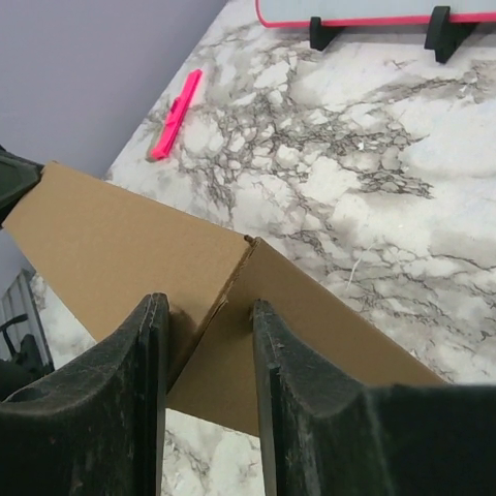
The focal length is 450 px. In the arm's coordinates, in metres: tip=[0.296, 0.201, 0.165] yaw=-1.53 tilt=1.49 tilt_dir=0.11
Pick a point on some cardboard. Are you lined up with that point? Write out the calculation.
Cardboard: pixel (116, 248)
Where the gripper would land, going straight down: (214, 307)
Error right in the image ≈ -0.046 m
Error up in the image ≈ 0.039 m
Image right, in the arm's axes = (cos(yaw), sin(yaw)) = (cos(-1.53), sin(-1.53)) = (0.041, -0.999)
Image up, in the arm's axes = (-sin(yaw), cos(yaw)) = (0.999, 0.041)
Move = error right · image right + error up · image up = -0.046 · (0.041, -0.999) + 0.039 · (0.999, 0.041) = (0.037, 0.048) m
Goal = tip + move = (0.296, 0.201) + (0.037, 0.048) = (0.333, 0.249) m
Distance to move = √(0.037² + 0.048²) = 0.061 m
Lined up (within 0.02 m)? 0.061 ≥ 0.02, so no
